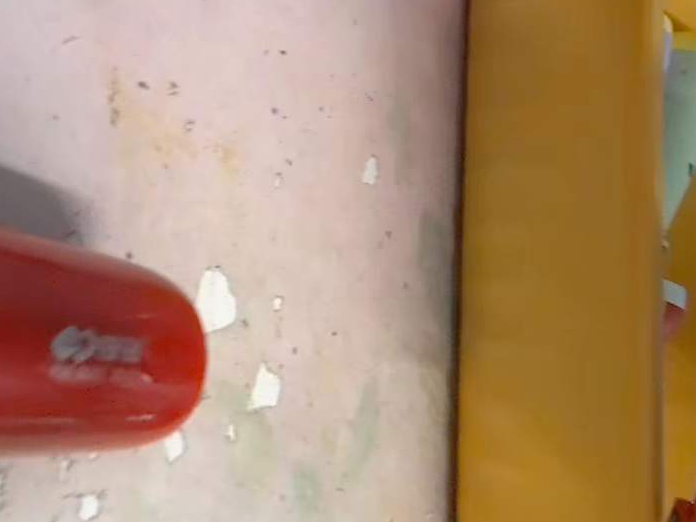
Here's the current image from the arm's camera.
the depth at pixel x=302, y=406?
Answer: approx. 231 mm
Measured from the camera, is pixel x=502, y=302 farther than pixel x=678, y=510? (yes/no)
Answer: yes
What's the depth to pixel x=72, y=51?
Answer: approx. 142 mm
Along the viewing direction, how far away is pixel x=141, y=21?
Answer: approx. 162 mm
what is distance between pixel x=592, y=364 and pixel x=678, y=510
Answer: approx. 49 mm
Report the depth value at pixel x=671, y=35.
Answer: approx. 485 mm
